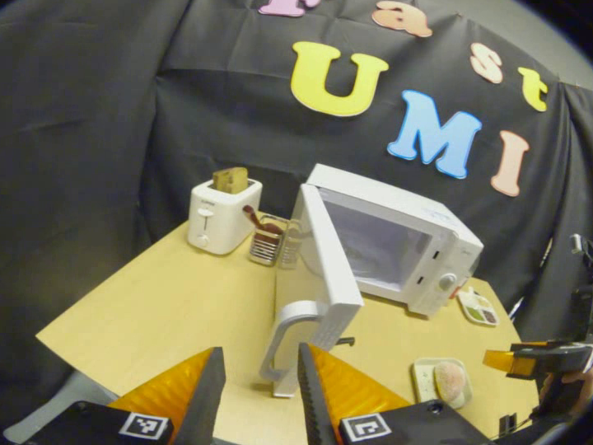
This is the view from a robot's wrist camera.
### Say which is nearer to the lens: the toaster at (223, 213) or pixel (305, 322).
Pixel (305, 322), I think.

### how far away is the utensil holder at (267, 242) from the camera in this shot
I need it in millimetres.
Looks like 660 mm.

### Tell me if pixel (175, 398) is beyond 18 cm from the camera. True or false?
False.

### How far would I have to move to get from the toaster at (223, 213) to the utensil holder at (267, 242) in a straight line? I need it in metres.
About 0.139 m.

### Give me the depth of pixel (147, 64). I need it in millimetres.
Approximately 668 mm.

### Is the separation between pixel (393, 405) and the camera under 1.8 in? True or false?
False.

